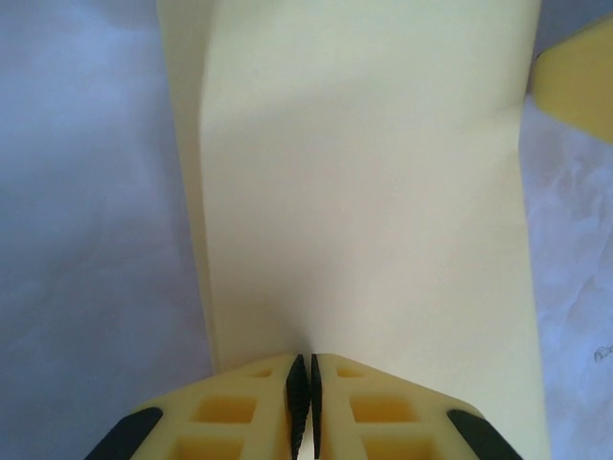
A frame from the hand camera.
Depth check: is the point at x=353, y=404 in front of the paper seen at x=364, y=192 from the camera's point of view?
yes

